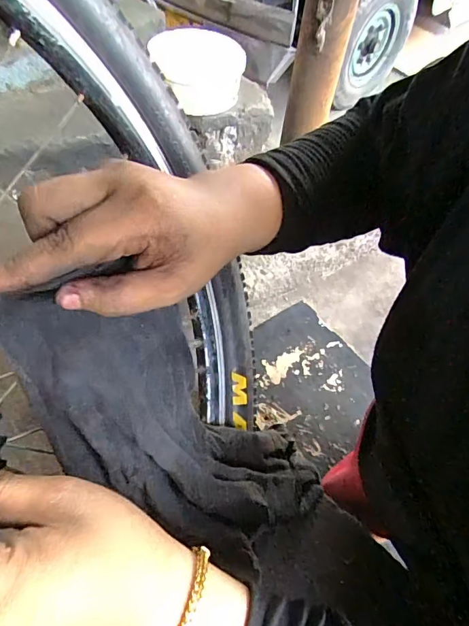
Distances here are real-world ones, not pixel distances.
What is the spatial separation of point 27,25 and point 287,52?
1.969 m

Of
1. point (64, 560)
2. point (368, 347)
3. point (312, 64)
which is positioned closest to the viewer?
point (64, 560)

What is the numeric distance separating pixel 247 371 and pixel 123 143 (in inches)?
9.39

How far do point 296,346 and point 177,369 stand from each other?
640 millimetres

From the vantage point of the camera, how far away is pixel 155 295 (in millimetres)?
216

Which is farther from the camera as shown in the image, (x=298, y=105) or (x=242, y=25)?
(x=242, y=25)

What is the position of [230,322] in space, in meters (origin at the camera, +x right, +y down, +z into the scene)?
(-0.004, 0.010, 0.427)

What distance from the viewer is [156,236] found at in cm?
19.6

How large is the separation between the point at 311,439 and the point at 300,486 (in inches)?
15.12

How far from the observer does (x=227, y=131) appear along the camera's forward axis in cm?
93.5

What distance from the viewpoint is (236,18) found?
1.811 metres

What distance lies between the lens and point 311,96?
53.89 inches

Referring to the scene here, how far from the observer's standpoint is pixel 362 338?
1621mm

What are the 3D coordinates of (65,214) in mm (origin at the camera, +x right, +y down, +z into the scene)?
(-75, -43, 191)

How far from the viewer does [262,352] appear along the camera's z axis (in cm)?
90.6

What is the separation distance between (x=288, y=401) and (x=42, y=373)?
0.655 meters

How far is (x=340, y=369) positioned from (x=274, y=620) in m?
0.741

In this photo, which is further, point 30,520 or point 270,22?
point 270,22

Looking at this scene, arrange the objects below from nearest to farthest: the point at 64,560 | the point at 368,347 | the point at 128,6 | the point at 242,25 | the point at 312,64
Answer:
the point at 64,560, the point at 128,6, the point at 312,64, the point at 368,347, the point at 242,25

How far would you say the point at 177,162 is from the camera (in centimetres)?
36.6

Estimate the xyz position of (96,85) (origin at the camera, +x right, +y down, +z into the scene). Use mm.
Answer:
(-98, -163, 310)

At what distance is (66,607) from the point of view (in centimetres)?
14.1
